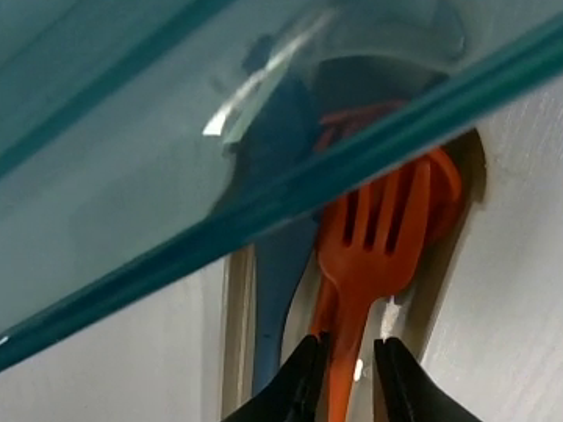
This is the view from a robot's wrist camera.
1. Which is the far one, the spot at pixel x=372, y=266 or the spot at pixel x=545, y=379?
spot at pixel x=545, y=379
2. Which is the far one, the blue utensil at pixel x=280, y=268 or the spot at pixel x=494, y=28?
blue utensil at pixel x=280, y=268
3. Which is the far one, the spot at pixel x=351, y=303 or the spot at pixel x=122, y=332?
spot at pixel x=122, y=332
4. Which is the far one, the spot at pixel x=10, y=152 or the spot at pixel x=193, y=55?
spot at pixel x=10, y=152
5. How far does the camera sit from the orange fork at pixel x=369, y=236 (meters)? Number only.
0.134
